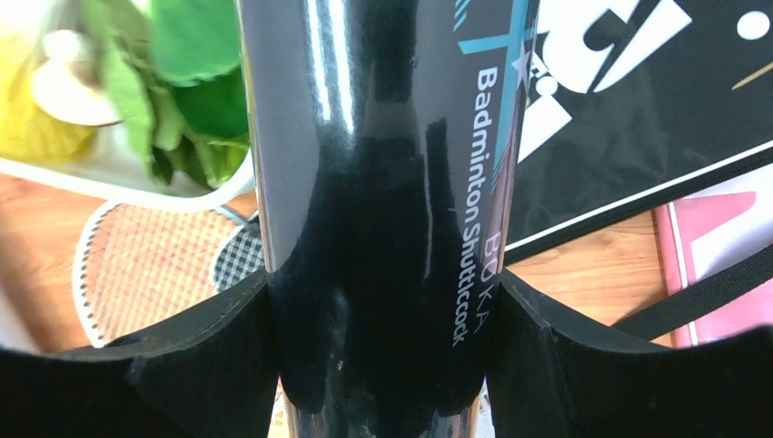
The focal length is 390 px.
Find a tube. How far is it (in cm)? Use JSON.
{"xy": [387, 81], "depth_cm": 7.0}
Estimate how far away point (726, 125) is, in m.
0.238
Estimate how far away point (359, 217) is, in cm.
8.1
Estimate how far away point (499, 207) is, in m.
0.091
